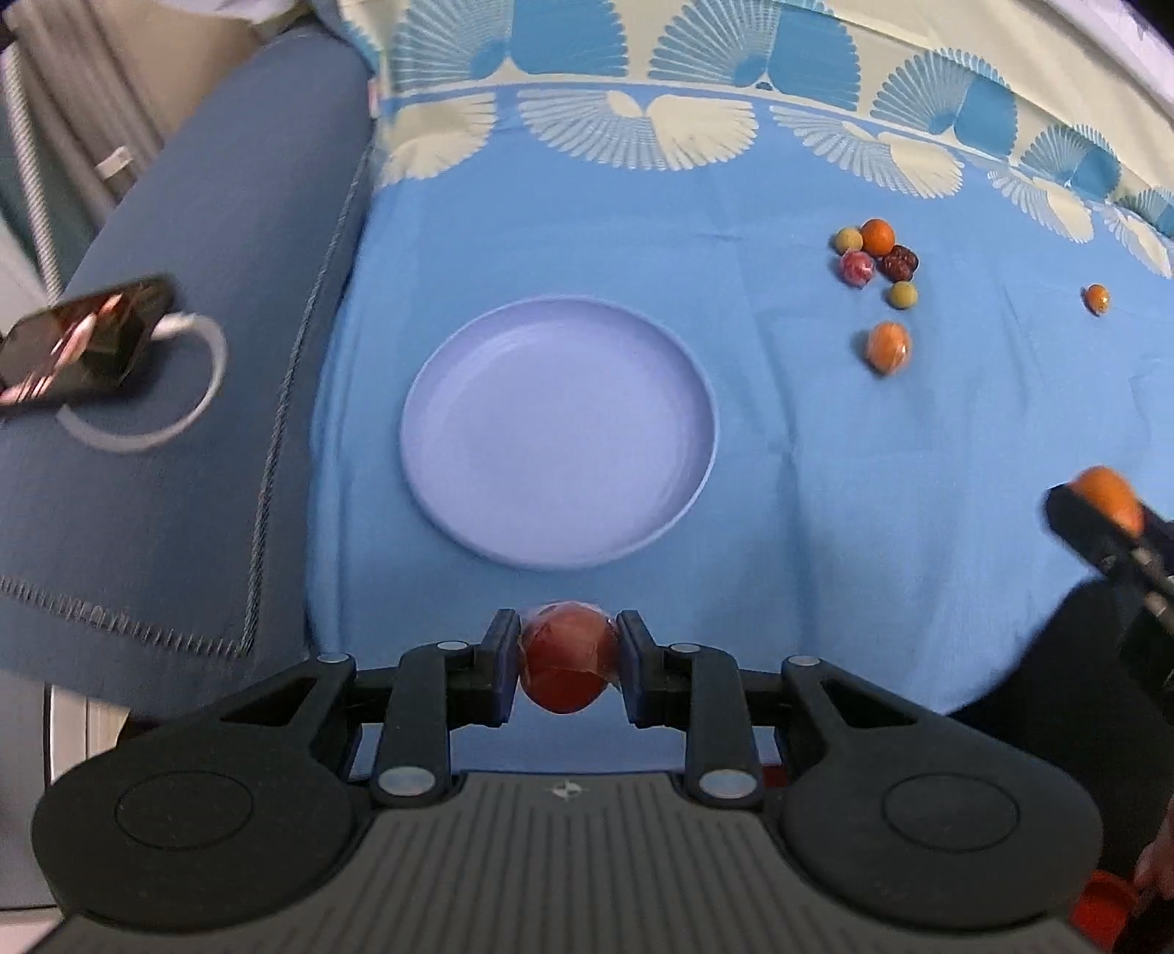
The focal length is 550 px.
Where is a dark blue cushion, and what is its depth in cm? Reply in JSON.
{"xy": [219, 257], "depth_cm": 27.3}
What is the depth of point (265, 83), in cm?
35.9
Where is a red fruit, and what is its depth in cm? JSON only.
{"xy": [565, 668], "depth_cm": 13.6}
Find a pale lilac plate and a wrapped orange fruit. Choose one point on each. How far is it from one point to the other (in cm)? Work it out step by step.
Pale lilac plate: at (439, 410), depth ≈ 35.8 cm
Wrapped orange fruit: at (888, 346), depth ≈ 35.8 cm
Gap in the image plane ≈ 33.7 cm
Depth gap = 35.8 - 35.8 = 0.0 cm
Straight-line distance = sqrt(gap in the image plane^2 + depth gap^2) = sqrt(33.7^2 + 0.0^2) = 33.7 cm
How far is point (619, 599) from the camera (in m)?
0.316
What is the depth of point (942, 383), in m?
0.371
